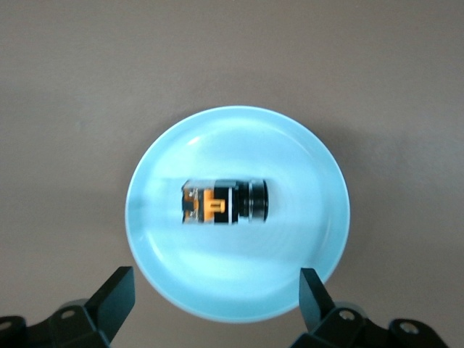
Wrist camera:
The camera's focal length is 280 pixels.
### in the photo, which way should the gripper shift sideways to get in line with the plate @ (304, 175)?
right

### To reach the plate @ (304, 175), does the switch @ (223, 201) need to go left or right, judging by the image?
right

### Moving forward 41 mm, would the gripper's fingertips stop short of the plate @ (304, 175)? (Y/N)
Y

